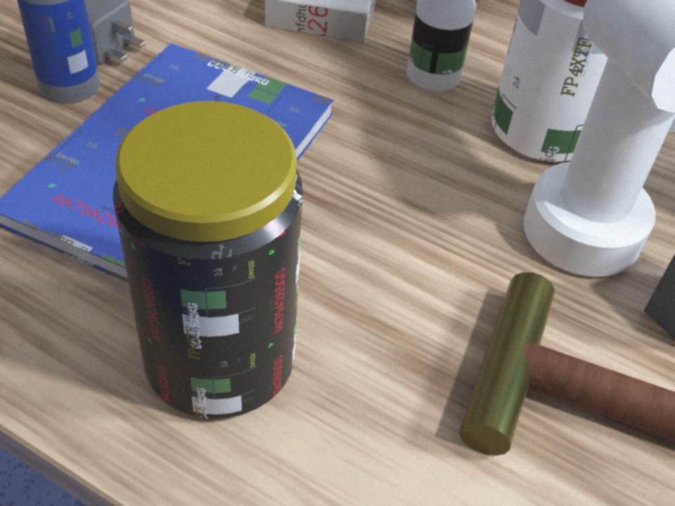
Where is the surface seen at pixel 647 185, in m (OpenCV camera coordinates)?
(0.216, -0.047, 0.589)

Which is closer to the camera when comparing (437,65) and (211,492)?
(211,492)

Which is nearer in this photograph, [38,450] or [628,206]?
[38,450]

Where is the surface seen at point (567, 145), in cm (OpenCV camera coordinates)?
(15.8, -7.4, 58.0)

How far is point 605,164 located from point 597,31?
77 mm

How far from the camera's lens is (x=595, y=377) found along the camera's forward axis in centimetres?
44.6

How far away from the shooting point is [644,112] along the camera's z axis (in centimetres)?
44.8

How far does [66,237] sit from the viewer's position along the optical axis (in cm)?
50.3

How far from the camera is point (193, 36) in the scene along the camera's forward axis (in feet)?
2.202

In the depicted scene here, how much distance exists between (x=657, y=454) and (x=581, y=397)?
50 millimetres

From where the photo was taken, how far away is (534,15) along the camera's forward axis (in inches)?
20.77

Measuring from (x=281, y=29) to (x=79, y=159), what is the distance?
22.0cm

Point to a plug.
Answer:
[111,29]

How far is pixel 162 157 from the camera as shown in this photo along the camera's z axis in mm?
353

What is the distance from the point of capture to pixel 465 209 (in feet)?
1.839

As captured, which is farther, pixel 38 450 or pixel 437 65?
pixel 437 65

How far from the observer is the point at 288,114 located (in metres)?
0.592

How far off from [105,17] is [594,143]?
36.3 cm
